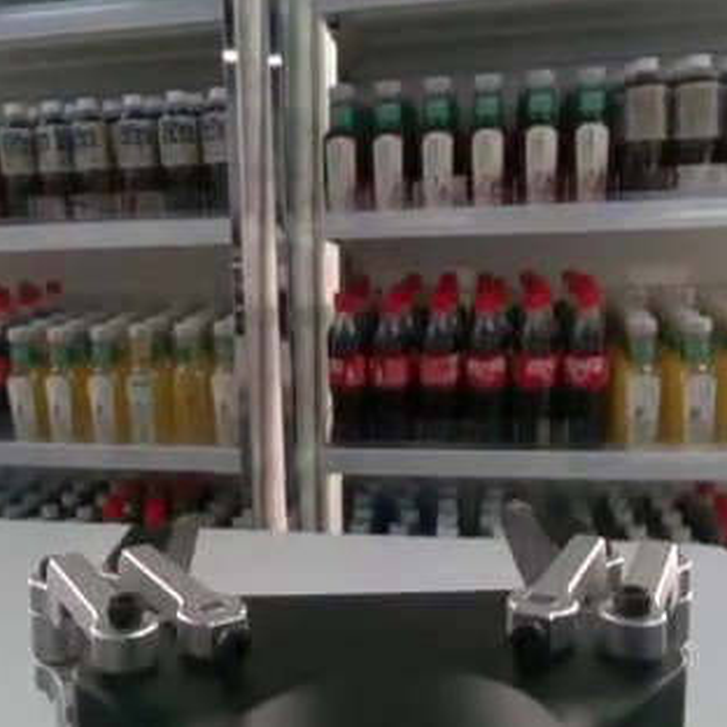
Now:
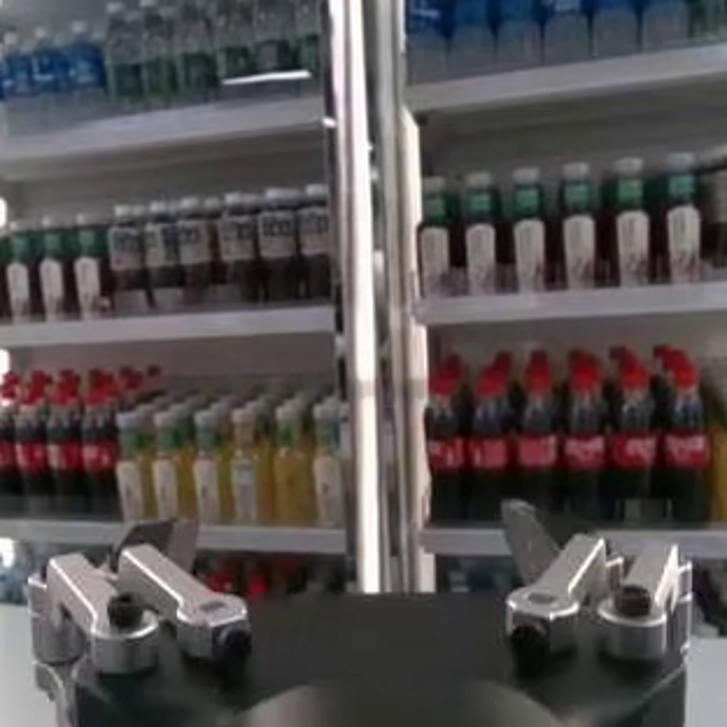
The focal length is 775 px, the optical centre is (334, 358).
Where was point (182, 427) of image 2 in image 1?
[78, 343]
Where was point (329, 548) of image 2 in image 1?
[228, 468]
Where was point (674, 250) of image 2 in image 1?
[582, 169]
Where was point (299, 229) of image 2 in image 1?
[201, 136]
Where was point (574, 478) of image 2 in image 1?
[475, 398]
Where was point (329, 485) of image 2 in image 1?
[228, 403]
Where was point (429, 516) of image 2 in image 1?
[331, 436]
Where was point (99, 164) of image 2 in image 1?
out of view
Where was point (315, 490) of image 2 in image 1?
[214, 408]
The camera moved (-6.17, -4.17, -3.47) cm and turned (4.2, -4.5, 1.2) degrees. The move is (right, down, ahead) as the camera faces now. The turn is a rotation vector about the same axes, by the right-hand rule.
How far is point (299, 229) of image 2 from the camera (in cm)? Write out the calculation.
Match in image 1: (201, 136)
Lens distortion: small
Corrected for the turn = (201, 136) rotated by (-4.2, 4.5, -1.2) degrees = (261, 200)
Parallax in x = 261 - 299 = -38 px
Pixels from centre = 261 - 334 = -73 px
Depth = (focal length × move right - pixels from centre × move ahead) / parallax = (775 × (-6.17) - (-73) × (-3.47)) / (-38) = (-4781.75 - 253.31) / (-38) = -5035.06 / (-38) = 132.5 cm
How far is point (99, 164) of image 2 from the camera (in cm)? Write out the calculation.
Match in image 1: out of view, so can't triangulate
Depth by eye ≈ 160.1 cm
